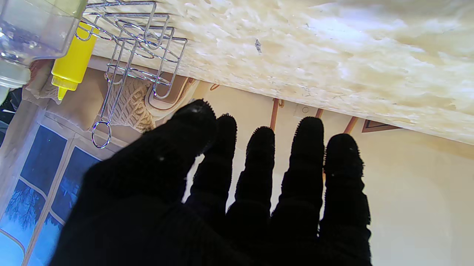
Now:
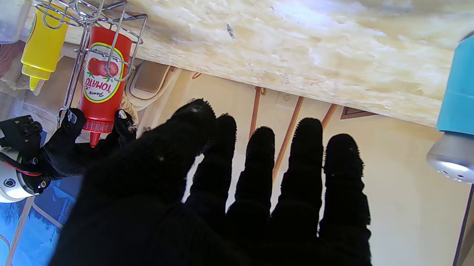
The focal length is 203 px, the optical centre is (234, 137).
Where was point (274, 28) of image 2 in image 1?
[304, 43]
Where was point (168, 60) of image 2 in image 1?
[187, 72]
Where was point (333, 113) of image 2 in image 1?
[353, 126]
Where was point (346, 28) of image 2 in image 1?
[382, 44]
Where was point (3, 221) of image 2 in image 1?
[20, 226]
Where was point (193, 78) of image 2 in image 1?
[211, 90]
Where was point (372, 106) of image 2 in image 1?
[397, 120]
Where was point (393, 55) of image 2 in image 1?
[429, 71]
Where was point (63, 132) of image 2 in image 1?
moved
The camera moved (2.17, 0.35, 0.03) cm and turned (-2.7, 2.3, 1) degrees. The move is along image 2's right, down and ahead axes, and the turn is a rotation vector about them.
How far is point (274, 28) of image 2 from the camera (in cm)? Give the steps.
In image 1: (304, 43)
Lens distortion: small
Corrected for the turn = (304, 43) rotated by (2.7, -2.3, -1) degrees = (295, 31)
Parallax in x = 295 - 274 = 21 px
Pixels from centre = 295 - 234 = 61 px
Depth = (focal length · move right - pixels from centre · move ahead) / parallax = (203 · 2.17 - 61 · 0.03) / 21 = (440.51 - 1.83) / 21 = 438.68 / 21 = 20.9 cm
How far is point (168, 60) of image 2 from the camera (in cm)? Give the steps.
In image 1: (187, 72)
Lens distortion: small
Corrected for the turn = (187, 72) rotated by (2.7, -2.3, -1) degrees = (176, 61)
Parallax in x = 176 - 168 = 8 px, too small to triangulate
Depth by eye ≈ 50.3 cm
